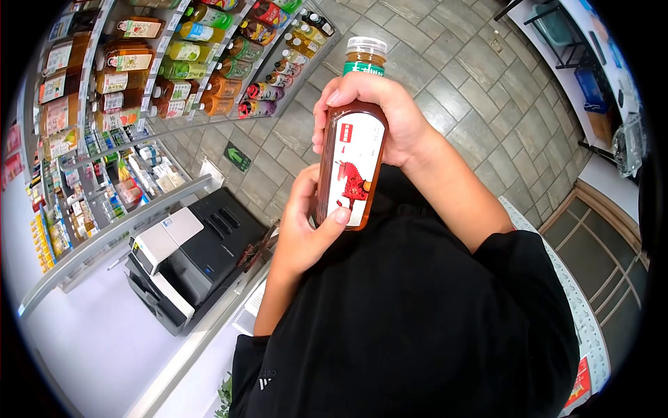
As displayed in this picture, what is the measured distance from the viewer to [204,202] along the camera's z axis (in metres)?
1.451

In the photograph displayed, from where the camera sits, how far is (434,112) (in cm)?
108.9

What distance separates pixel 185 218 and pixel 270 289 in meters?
1.360

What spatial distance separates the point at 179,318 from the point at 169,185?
4.112 feet

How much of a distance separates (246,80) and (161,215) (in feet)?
5.449

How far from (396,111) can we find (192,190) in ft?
7.067

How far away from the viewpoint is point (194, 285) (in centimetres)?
118.1

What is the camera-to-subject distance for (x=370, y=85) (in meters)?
0.155

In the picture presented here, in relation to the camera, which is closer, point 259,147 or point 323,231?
point 323,231

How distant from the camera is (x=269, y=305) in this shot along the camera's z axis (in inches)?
11.58

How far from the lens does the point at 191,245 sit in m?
1.209

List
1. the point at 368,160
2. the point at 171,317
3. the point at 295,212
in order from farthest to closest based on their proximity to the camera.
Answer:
the point at 171,317 → the point at 295,212 → the point at 368,160

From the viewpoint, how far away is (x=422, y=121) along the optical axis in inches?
7.07

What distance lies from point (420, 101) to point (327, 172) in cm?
119.0

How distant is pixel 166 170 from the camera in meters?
1.680

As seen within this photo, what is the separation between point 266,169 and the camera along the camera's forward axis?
160.1cm

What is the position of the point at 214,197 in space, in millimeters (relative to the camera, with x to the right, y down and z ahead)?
(-920, -54, 1505)

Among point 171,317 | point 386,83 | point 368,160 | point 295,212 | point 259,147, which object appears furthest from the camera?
point 259,147

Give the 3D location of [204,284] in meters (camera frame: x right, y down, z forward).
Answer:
(-0.846, 0.538, 1.178)

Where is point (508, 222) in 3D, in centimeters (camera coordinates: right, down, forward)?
(26.4, 2.7, 23.7)

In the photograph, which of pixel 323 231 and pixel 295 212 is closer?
pixel 323 231

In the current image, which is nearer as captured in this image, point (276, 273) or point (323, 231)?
point (323, 231)

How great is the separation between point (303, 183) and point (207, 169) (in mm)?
1861
